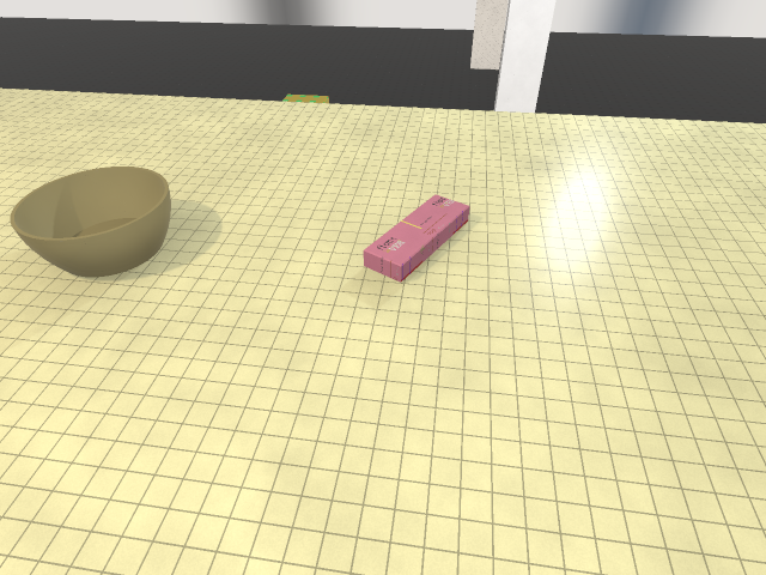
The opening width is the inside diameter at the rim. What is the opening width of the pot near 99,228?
9.6 centimeters
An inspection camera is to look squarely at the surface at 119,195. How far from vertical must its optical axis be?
69°
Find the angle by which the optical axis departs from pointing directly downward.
50°
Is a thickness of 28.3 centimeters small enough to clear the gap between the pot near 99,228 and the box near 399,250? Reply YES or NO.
NO
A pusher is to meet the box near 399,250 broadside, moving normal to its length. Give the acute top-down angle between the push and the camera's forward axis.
54°
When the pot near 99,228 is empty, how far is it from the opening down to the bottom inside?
3.7 centimeters
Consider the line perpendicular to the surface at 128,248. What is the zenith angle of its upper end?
72°
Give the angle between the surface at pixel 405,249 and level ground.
0°
